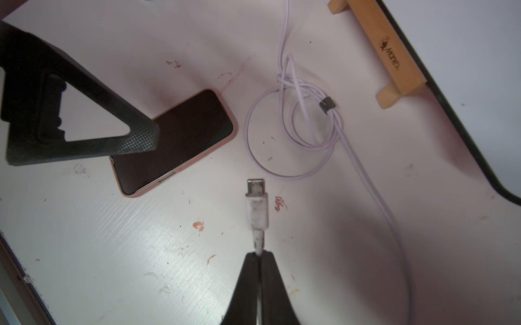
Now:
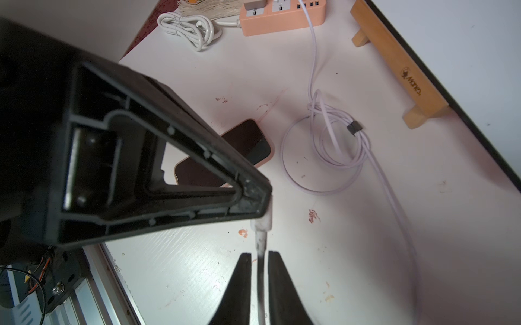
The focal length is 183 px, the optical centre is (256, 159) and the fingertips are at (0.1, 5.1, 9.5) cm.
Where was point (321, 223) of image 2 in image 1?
[288, 211]
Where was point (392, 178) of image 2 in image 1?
[364, 161]
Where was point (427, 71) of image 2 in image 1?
[407, 43]
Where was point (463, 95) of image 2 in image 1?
[441, 71]
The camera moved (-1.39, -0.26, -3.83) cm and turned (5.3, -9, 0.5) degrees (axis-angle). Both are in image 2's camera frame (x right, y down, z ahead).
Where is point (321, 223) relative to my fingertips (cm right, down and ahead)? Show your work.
Same point in image 1: (288, 211)
Lens distortion: small
Corrected for the turn = (288, 211) rotated by (-5.3, 9, -0.5) degrees = (321, 232)
Disparity in y = 232 − 223 = 9 px, too small to triangulate
Depth ≈ 22.8 cm
Right of the camera ≈ 8.0 cm
Down from the camera ≈ 7.5 cm
Offset = (right, down, depth) − fingertips = (8.0, 7.5, 22.8) − (0.1, 5.1, 9.5) = (7.9, 2.4, 13.3) cm
Between the fingers? no
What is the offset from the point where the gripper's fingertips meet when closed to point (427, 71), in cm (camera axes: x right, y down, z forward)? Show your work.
Same point in image 1: (407, 43)
Lens distortion: small
Corrected for the turn = (407, 43) rotated by (-5.3, 9, -0.5) degrees = (450, 48)
Disparity in x = 450 − 427 = 23 px
Pixels from centre = 450 − 256 = 194 px
Depth = (focal length × move right − pixels from centre × move ahead) ÷ disparity = (183 × (-1.39) − 194 × (-3.83)) ÷ 23 = (-254.37 − (-743.02)) ÷ 23 = 488.65 ÷ 23 = 21.2 cm
Right of the camera ≈ 19.9 cm
Down from the camera ≈ -9.6 cm
Offset = (right, down, depth) − fingertips = (19.9, -9.6, 21.2) − (0.1, 5.1, 9.5) = (19.8, -14.7, 11.7) cm
Between the fingers? no
